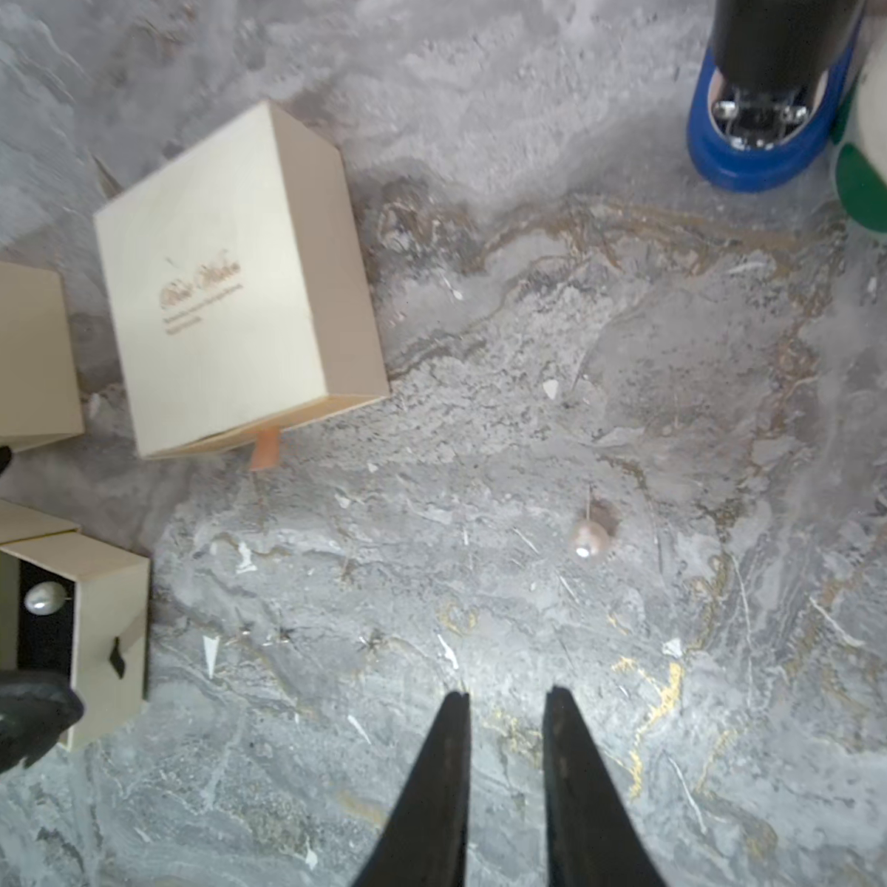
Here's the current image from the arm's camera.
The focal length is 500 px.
What offset, measured in the gripper's frame, separates the fingertips from the blue stapler?
Right 6.5 cm, then up 9.4 cm, then forward 9.4 cm
Please tell me if, in the camera image, the end effector must shift up or down to be aimed at the large closed beige box at (238, 282).
Up
Is the small beige drawer-style jewelry box at (109, 607) inside 35 cm of the manipulator's finger tips? (Y/N)
Y
